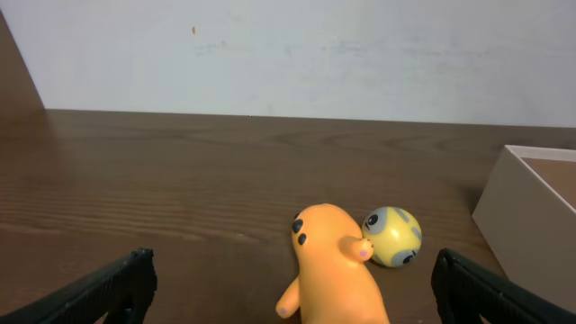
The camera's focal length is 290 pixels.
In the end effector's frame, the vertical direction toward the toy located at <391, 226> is down.
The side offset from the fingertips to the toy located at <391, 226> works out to 0.10 metres to the right.
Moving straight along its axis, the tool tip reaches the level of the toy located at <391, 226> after 0.15 metres.
